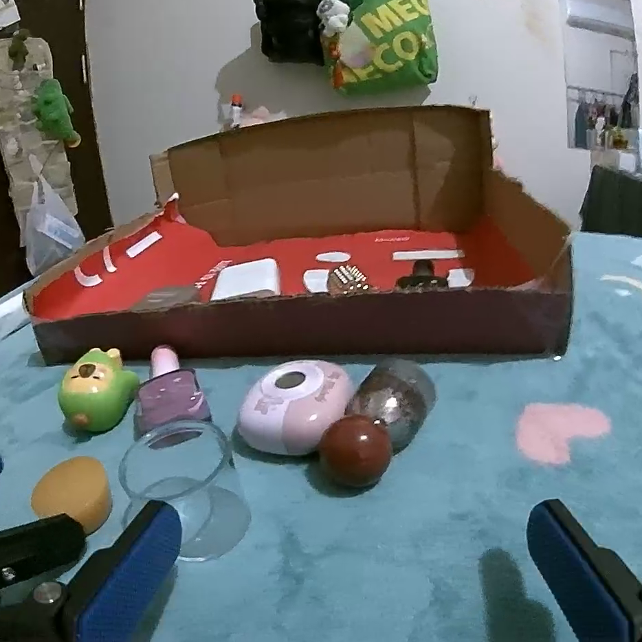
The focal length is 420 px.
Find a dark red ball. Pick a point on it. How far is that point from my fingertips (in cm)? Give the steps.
Where the fingertips would meet: pixel (355, 498), depth ≈ 12.9 cm
Dark red ball: pixel (355, 453), depth ≈ 14.2 cm
Ahead = object depth - fingertip depth = 14.2 - 12.9 = 1.3 cm
Right of the fingertips ≈ 0.0 cm
Down from the fingertips ≈ -1.2 cm
Distance = √(ahead² + right² + down²) = √(1.3² + 0.0² + (-1.2)²) = 1.8 cm
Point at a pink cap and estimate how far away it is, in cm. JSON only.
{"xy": [165, 361], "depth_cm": 21.6}
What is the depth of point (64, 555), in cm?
11.4
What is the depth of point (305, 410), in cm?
15.9
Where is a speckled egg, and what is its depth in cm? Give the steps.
Pixel: (396, 398)
Edges: (366, 376), (423, 423)
Size in pixels = √((423 - 366)² + (423 - 376)²) = 74 px
True size ≈ 2.9 cm
Depth = focal length × true size / size in pixels = 420 × 2.9 / 74 = 16.5 cm
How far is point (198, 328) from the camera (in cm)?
22.4
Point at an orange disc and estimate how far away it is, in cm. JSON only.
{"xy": [73, 494], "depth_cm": 13.4}
